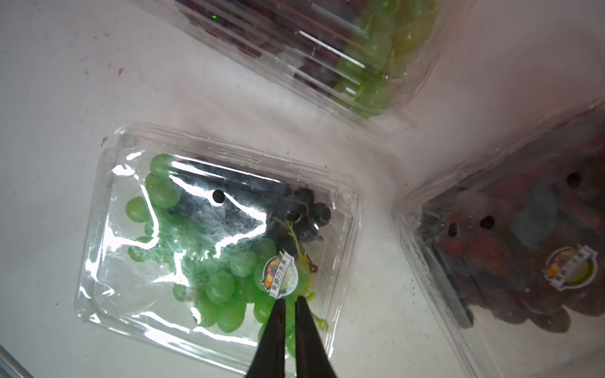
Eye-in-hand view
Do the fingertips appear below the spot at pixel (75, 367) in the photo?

nope

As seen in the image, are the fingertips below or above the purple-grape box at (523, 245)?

below

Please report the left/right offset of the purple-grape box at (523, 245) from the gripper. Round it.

5 inches right

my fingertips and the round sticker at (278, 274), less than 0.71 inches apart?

nope

